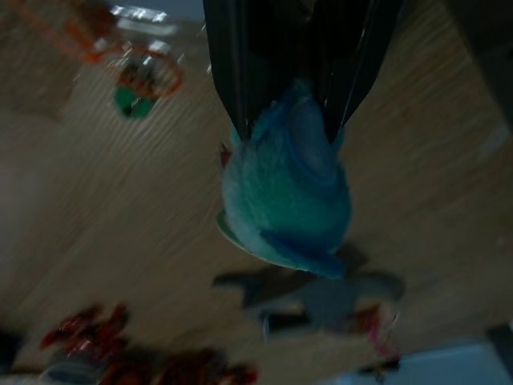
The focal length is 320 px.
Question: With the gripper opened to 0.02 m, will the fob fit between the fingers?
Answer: Nope

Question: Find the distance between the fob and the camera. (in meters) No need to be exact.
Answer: Approx. 0.07 m

